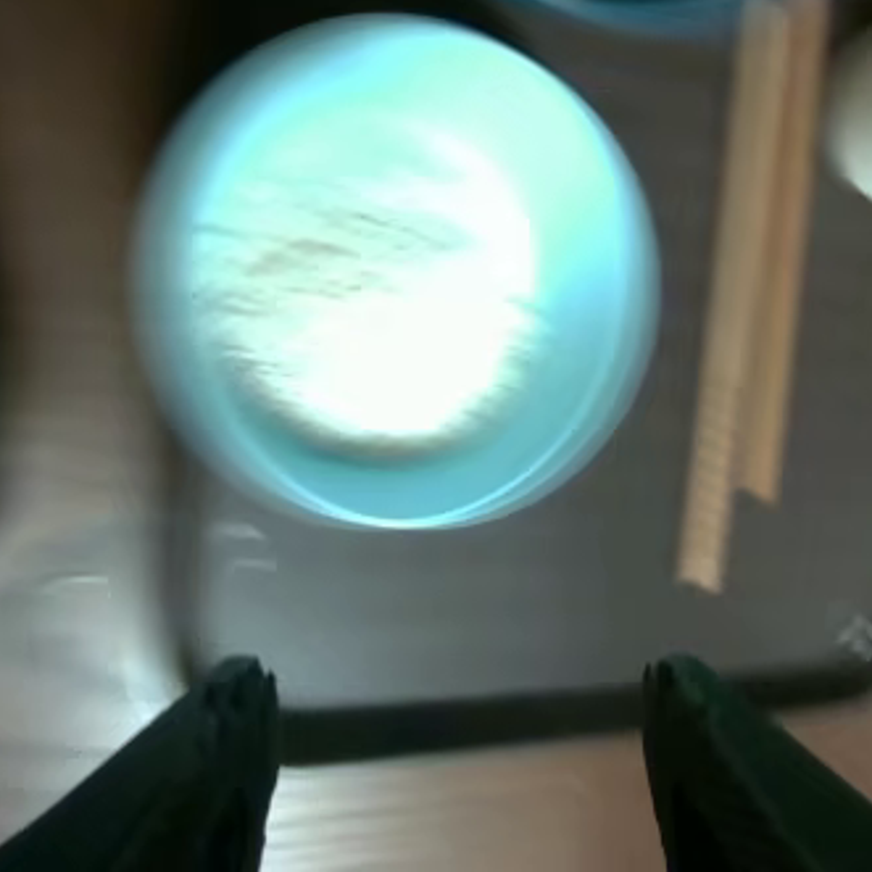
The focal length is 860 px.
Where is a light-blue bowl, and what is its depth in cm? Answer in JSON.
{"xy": [407, 64], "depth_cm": 20.5}
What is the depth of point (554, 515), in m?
0.278
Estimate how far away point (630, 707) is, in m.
0.293
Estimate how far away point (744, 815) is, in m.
0.066
